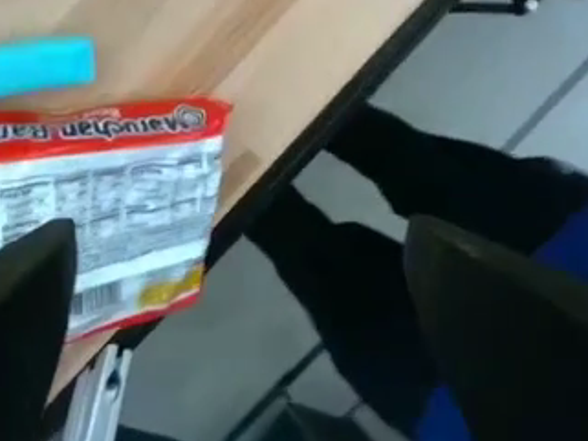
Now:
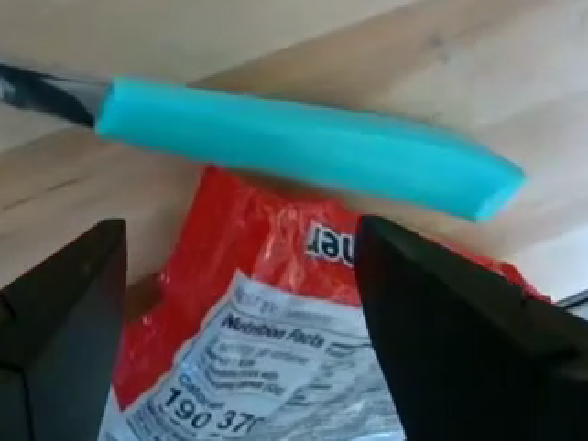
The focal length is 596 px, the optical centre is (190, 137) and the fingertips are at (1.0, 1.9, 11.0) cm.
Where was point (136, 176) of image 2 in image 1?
out of view
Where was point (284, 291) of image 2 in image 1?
out of view
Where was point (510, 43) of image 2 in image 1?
out of view
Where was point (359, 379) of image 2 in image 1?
[61, 209]
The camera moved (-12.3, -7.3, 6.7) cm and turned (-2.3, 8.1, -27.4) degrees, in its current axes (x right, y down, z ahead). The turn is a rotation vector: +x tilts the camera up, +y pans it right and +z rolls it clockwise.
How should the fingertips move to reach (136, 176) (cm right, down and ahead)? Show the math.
In image 1: out of view, so can't triangulate
Depth by eye ≈ 12.3 cm
Right of the camera = (x - centre x) * depth / focal length = (136 - 190) * 12.3 / 596 = -1.1 cm
Down from the camera = (y - centre y) * depth / focal length = (176 - 137) * 12.3 / 596 = 0.8 cm
From the fingertips = (right, down, depth) - fingertips = (-1.1, 0.8, 12.3) - (1.0, 1.9, 11.0) = (-2.1, -1.1, 1.3) cm
Between the fingers? no
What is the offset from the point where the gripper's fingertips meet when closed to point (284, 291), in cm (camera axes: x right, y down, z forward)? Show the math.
In image 1: out of view, so can't triangulate
Depth by eye ≈ 11.5 cm
Right of the camera = (x - centre x) * depth / focal length = (284 - 190) * 11.5 / 596 = 1.8 cm
Down from the camera = (y - centre y) * depth / focal length = (291 - 137) * 11.5 / 596 = 3.0 cm
From the fingertips = (right, down, depth) - fingertips = (1.8, 3.0, 11.5) - (1.0, 1.9, 11.0) = (0.8, 1.1, 0.5) cm
Between the fingers? maybe
